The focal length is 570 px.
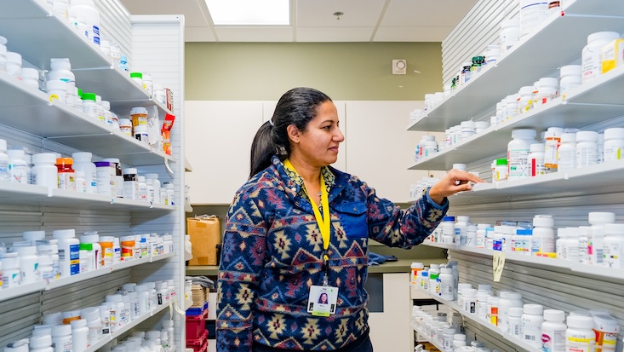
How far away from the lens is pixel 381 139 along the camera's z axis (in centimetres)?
562

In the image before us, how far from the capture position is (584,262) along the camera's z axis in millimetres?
1758

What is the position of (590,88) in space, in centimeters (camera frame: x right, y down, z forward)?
(81, -26, 165)

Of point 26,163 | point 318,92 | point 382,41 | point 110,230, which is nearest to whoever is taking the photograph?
point 26,163

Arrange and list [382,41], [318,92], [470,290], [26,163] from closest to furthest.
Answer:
[26,163]
[318,92]
[470,290]
[382,41]

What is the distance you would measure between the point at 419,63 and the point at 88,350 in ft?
15.4

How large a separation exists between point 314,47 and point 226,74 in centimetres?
98

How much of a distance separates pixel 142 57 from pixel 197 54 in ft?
6.90

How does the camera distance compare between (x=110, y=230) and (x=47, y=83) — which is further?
(x=110, y=230)

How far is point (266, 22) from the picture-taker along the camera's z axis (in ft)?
17.6

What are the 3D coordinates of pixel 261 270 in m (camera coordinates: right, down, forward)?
(-0.18, 0.35, 2.08)

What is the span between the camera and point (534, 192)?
2532 mm

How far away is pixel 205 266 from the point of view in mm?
5340

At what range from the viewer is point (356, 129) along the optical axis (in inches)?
221

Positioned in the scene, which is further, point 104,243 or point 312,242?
point 104,243

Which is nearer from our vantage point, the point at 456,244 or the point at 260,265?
the point at 260,265

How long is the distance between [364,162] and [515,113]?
10.7 feet

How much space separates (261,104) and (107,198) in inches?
129

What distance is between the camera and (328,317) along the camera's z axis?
6.68ft

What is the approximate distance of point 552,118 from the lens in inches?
83.6

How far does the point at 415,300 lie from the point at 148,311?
274 cm

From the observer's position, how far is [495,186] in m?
2.38

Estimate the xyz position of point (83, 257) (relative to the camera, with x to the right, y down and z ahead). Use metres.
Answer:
(-0.89, 0.32, 2.23)
